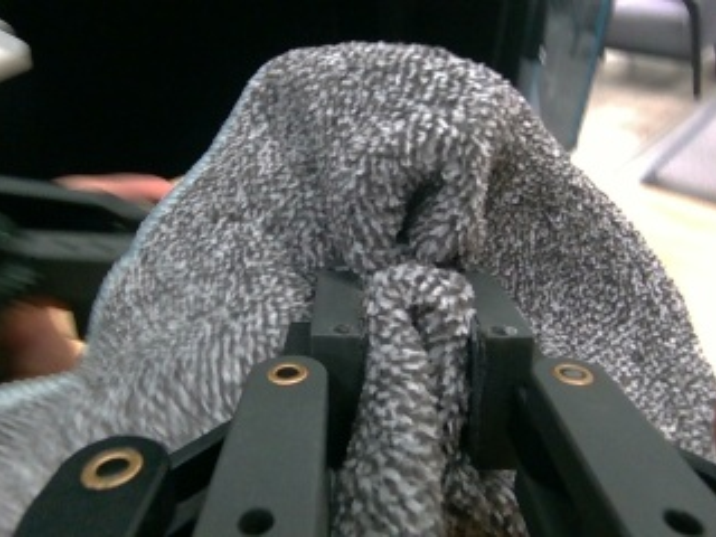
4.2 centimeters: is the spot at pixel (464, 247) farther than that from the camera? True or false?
True.
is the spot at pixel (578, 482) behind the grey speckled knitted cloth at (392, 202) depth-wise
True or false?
False.
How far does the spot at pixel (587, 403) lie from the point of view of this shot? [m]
I'd estimate 0.065 meters.
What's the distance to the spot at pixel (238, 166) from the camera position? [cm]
Around 11.1 centimeters.
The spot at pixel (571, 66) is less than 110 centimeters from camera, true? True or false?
False.
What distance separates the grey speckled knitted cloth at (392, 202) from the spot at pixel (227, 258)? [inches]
Roughly 1.4 inches.
